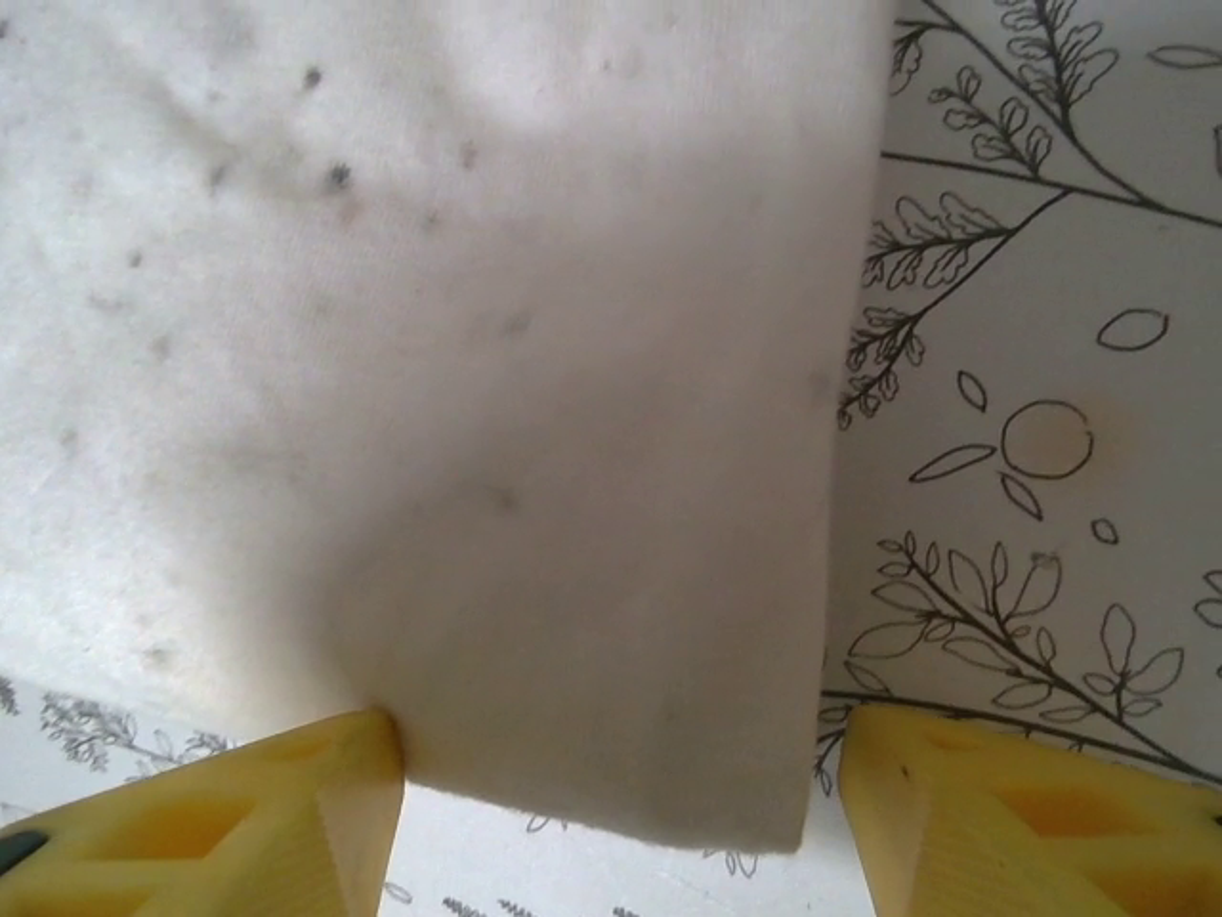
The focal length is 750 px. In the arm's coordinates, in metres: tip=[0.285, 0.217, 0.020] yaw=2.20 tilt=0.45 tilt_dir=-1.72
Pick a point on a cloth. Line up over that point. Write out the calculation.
Cloth: at (426, 319)
Going straight down, the gripper lands at: (638, 722)
Offset right in the image: about -0.030 m
Offset up in the image: about 0.053 m
Image right, in the arm's axes = (cos(yaw), sin(yaw)) = (cos(2.20), sin(2.20)) = (-0.589, 0.808)
Image up, in the arm's axes = (-sin(yaw), cos(yaw)) = (-0.808, -0.589)
Move = offset right * image right + offset up * image up = -0.030 * (-0.589, 0.808) + 0.053 * (-0.808, -0.589) = (-0.025, -0.055) m
Target = tip + move = (0.285, 0.217) + (-0.025, -0.055) = (0.260, 0.162) m
Distance to move = sqrt((-0.025)^2 + (-0.055)^2) = 0.060 m
Lined up before moving (within 0.02 m)? 0.060 >= 0.02, so no
